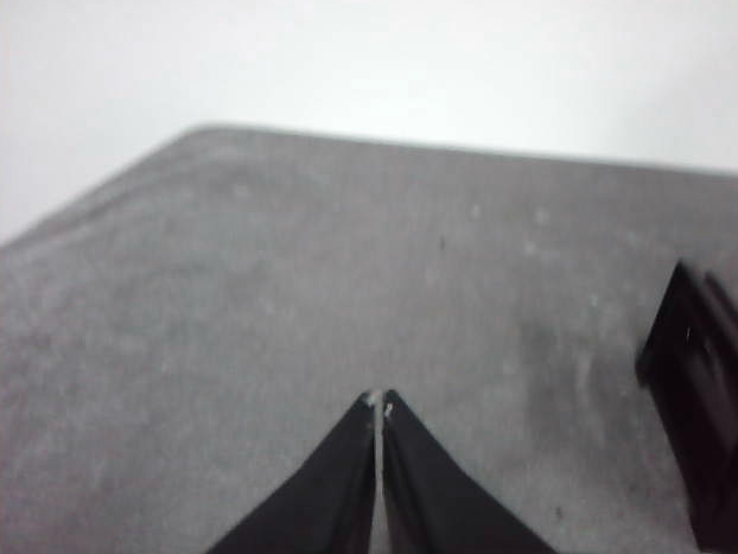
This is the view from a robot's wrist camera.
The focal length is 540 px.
Out of the spot at pixel (247, 48) and the spot at pixel (180, 258), which is closer in? Tell me briefly.
The spot at pixel (180, 258), it seems.
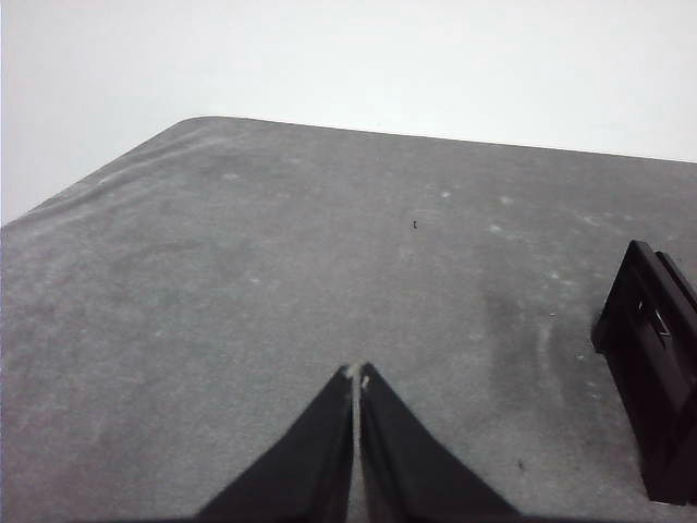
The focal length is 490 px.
Out of the spot at pixel (242, 56) and the spot at pixel (121, 491), which is closer in? Tell me briefly.
The spot at pixel (121, 491), it seems.
